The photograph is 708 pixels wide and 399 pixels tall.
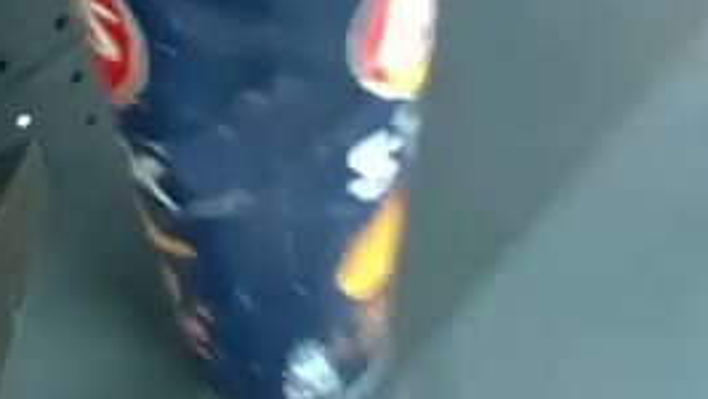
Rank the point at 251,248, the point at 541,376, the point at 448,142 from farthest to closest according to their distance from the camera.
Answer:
the point at 448,142 → the point at 541,376 → the point at 251,248

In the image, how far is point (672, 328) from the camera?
30.7cm

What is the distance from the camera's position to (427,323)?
1.018 feet

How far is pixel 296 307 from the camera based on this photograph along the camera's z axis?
0.225 metres

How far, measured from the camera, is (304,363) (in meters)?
0.252

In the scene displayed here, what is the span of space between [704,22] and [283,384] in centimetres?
25.8

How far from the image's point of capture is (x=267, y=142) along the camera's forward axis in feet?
0.563

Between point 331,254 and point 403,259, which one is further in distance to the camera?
point 403,259

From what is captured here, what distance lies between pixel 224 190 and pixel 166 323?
14.0 cm

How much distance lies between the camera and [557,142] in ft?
1.171

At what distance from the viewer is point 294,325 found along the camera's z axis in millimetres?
233

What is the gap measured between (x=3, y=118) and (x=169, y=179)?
150 millimetres

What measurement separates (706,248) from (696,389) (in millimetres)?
57

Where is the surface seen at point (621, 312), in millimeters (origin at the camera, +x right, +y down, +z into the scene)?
(92, 40, 311)

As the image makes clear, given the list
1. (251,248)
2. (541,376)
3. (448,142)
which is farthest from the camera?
(448,142)

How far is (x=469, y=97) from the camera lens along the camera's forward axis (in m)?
0.372

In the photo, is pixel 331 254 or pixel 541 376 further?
pixel 541 376

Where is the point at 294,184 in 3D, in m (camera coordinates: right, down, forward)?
(-0.013, -0.003, 0.183)

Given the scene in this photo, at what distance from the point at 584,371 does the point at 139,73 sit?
0.196m

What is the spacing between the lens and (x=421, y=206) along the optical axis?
1.113 ft

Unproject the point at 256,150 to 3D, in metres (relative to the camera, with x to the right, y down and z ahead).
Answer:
(-0.019, -0.010, 0.173)

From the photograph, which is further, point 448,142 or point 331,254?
point 448,142

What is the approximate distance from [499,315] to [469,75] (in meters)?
0.115
